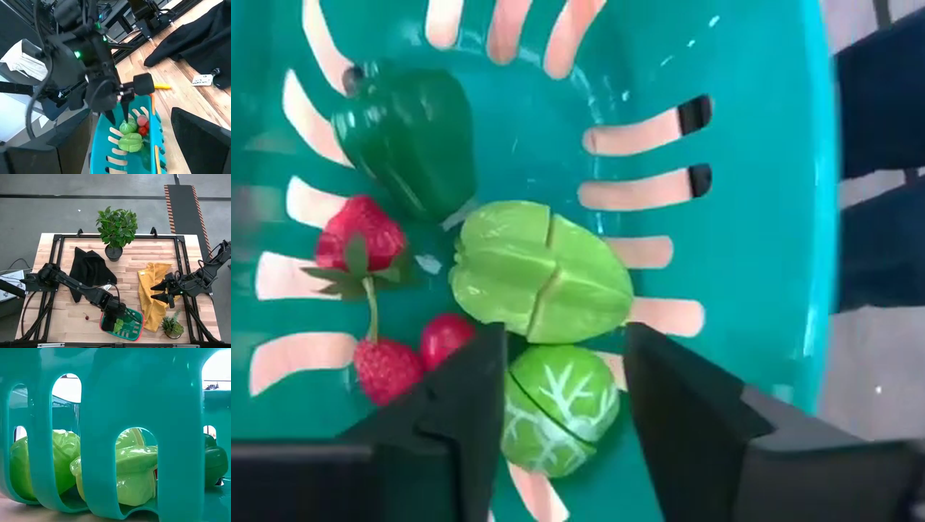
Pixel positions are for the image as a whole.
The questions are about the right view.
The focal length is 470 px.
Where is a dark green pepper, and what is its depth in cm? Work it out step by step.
Pixel: (405, 138)
Edge pixels: (371, 178), (459, 83)
Size in pixels = sqrt((459 - 371)^2 + (178 - 83)^2) = 129 px
Real size ≈ 4.7 cm
Distance = focal length * real size / size in pixels = 470 * 4.7 / 129 = 17.1 cm
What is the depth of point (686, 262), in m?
0.18
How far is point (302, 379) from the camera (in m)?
0.16
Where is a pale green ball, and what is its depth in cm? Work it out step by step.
Pixel: (564, 413)
Edge pixels: (556, 478), (565, 344)
Size in pixels = sqrt((565 - 556)^2 + (478 - 344)^2) = 134 px
Real size ≈ 5.0 cm
Distance = focal length * real size / size in pixels = 470 * 5.0 / 134 = 17.5 cm
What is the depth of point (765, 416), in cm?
6.4
